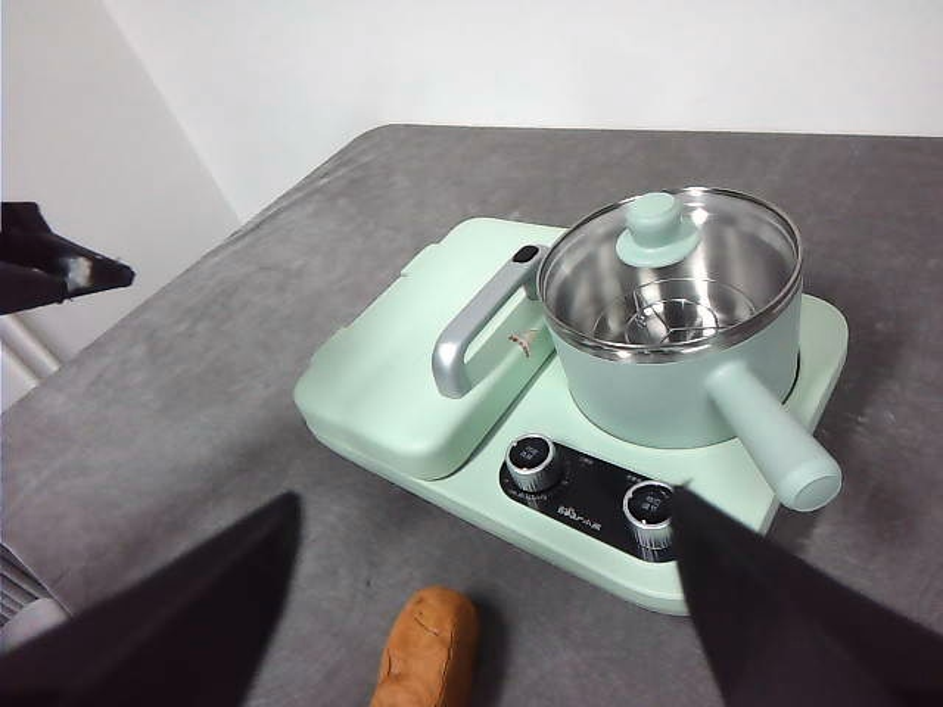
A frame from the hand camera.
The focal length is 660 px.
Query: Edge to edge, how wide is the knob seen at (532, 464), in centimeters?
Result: 3.1 cm.
